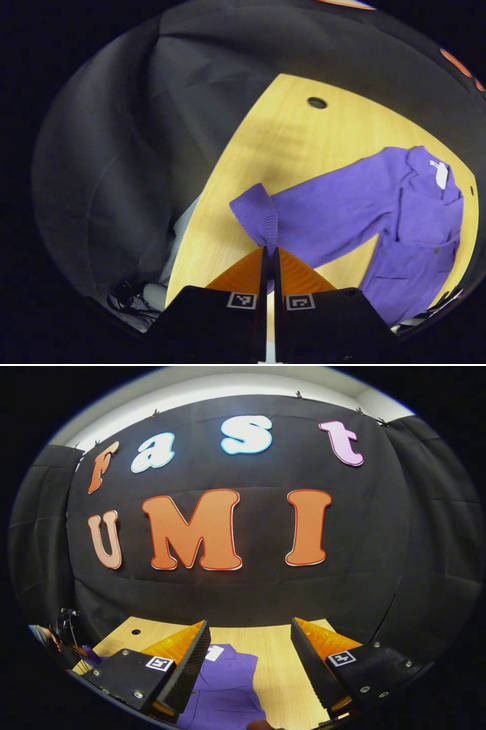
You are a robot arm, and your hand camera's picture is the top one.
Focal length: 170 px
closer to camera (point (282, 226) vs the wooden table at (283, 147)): point (282, 226)
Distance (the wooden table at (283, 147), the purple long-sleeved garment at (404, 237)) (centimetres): 33.5
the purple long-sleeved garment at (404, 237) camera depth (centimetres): 18.0
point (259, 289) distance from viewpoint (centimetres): 7.0
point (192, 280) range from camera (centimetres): 20.9
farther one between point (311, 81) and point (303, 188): point (311, 81)
